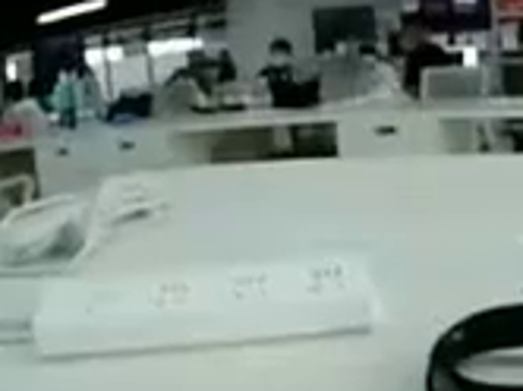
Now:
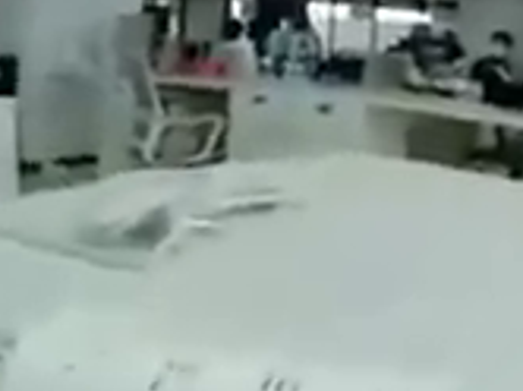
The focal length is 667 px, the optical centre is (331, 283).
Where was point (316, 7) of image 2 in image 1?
[91, 54]
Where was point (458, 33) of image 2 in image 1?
[230, 50]
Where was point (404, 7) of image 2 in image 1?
[175, 37]
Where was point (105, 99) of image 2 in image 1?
out of view
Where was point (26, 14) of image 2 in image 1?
out of view
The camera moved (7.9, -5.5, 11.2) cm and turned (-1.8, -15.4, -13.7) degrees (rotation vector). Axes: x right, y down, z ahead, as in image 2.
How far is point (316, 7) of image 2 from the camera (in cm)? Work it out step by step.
In image 1: (91, 54)
Lens distortion: too large to triangulate
Estimated depth ≈ 533.3 cm
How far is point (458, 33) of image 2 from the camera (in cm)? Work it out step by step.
In image 1: (230, 50)
Lens distortion: too large to triangulate
Estimated depth ≈ 507.6 cm
